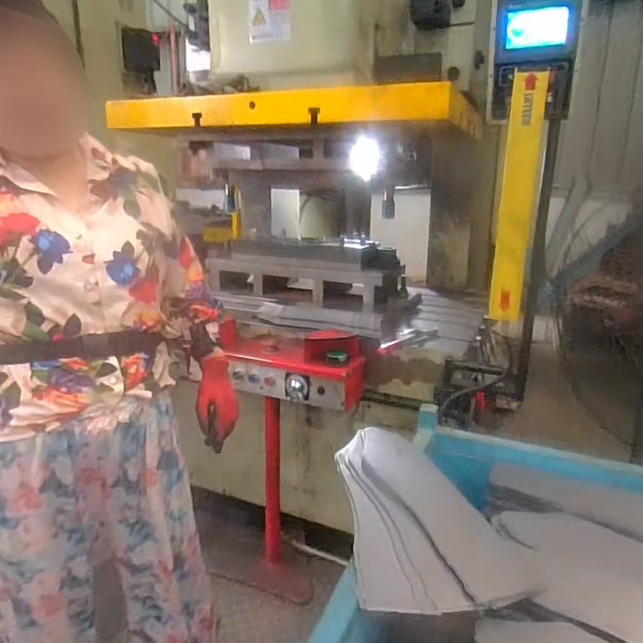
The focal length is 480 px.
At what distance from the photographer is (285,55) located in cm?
141.1

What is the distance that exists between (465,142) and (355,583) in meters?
1.599

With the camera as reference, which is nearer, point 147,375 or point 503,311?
point 147,375

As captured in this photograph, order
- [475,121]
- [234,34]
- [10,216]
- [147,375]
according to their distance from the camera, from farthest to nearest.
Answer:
[475,121] → [234,34] → [147,375] → [10,216]

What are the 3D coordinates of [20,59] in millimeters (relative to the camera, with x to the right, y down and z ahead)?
(-474, -416, 769)

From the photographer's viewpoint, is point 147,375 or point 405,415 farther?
point 405,415

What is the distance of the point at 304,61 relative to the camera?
4.547ft

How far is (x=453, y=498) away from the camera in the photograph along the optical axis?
0.905 metres

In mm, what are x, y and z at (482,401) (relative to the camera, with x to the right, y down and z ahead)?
(901, 446, 2625)

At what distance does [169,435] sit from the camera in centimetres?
91.7

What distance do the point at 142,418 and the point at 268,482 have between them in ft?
2.459

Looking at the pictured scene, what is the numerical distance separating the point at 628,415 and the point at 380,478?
3.661ft

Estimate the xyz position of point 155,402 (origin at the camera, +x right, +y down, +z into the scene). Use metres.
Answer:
(-0.289, 0.142, 0.860)

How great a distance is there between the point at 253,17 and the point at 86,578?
148.8 cm

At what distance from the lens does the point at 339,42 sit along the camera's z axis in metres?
1.345

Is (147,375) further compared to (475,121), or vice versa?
(475,121)

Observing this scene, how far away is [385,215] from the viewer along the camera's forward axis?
1.662 m

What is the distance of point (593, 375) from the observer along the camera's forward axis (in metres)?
1.635

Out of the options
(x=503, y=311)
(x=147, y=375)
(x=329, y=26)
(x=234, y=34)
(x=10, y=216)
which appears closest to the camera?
(x=10, y=216)

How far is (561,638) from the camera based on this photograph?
2.201 feet

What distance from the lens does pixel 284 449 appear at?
1575 millimetres

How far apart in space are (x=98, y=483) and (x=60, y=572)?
0.169 meters

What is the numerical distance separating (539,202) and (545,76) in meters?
0.262
